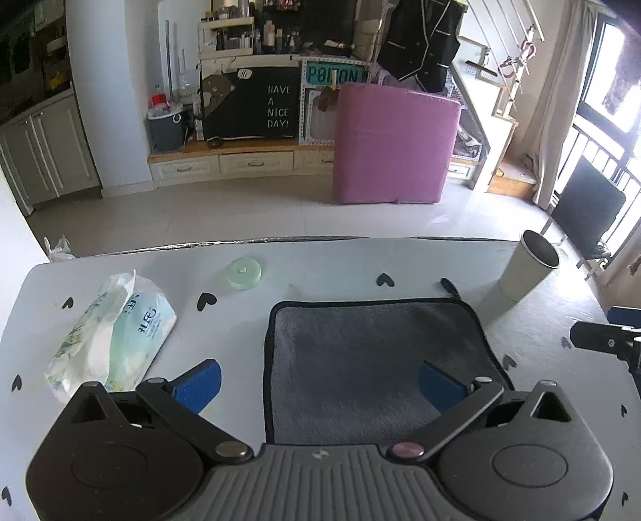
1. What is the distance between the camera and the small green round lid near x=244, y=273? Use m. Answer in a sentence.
The distance from the camera to the small green round lid near x=244, y=273 is 0.41 m.
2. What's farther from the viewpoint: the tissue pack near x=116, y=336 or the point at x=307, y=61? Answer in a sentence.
Out of the tissue pack near x=116, y=336 and the point at x=307, y=61, the one further from the camera is the point at x=307, y=61.
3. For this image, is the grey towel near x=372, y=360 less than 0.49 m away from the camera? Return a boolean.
true
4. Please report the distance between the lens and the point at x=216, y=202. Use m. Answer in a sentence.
The point at x=216, y=202 appears at a camera distance of 1.72 m.
